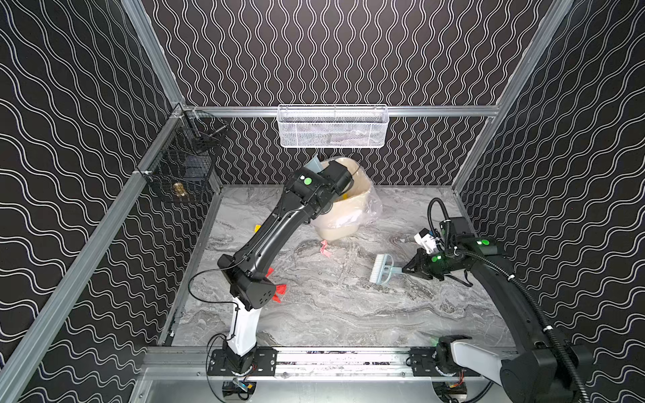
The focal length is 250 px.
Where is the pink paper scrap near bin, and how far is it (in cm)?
(326, 253), 98.5 cm
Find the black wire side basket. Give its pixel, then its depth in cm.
(182, 168), 94.3 cm
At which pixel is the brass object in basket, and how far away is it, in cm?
(179, 189), 83.4 cm
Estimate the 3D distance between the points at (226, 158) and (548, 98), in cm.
119.3
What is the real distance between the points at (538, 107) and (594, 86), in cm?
17.3
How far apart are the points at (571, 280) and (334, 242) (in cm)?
71.2
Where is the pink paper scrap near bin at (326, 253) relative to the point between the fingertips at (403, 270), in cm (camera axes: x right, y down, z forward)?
-23.6, -2.0, 21.4
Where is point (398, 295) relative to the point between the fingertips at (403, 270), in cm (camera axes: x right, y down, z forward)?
2.2, 11.8, 12.5
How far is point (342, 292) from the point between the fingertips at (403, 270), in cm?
24.5
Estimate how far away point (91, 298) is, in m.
0.59
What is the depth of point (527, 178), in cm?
81.9
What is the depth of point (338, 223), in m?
0.88
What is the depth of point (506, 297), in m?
0.47
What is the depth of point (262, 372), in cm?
74.1
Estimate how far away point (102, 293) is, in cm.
61.8
